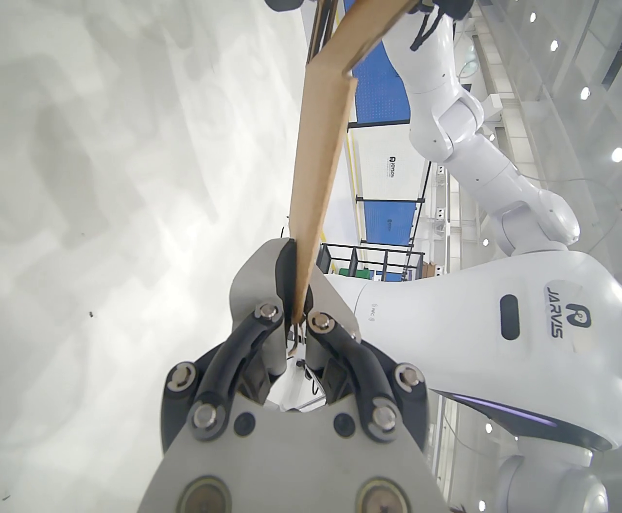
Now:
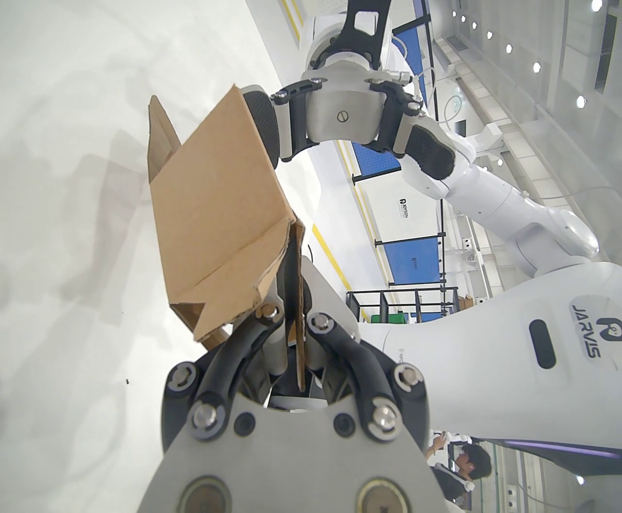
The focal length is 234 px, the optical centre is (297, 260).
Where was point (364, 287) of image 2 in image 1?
[338, 241]
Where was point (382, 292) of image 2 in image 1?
[354, 248]
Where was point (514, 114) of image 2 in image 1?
[519, 90]
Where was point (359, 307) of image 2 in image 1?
[331, 259]
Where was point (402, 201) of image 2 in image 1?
[392, 159]
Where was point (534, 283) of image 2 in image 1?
[511, 261]
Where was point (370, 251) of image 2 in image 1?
[349, 206]
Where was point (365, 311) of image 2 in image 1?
[335, 263]
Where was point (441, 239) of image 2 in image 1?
[419, 205]
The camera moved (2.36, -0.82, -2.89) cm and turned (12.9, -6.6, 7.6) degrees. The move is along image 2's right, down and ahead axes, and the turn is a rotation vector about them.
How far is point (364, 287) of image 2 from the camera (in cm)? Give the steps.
Match in image 1: (338, 241)
Lens distortion: small
With the camera's turn undone = (338, 241) rotated by (-12.9, 6.6, -7.6) degrees = (367, 287)
Disparity in x = 367 - 364 = 3 px, too small to triangulate
Estimated depth ≈ 329.8 cm
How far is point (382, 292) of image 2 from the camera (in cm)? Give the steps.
Match in image 1: (354, 248)
Lens distortion: small
With the camera's turn undone = (354, 248) rotated by (-12.9, 6.6, -7.6) degrees = (386, 292)
Disparity in x = 386 - 382 = 4 px, too small to triangulate
Estimated depth ≈ 244.1 cm
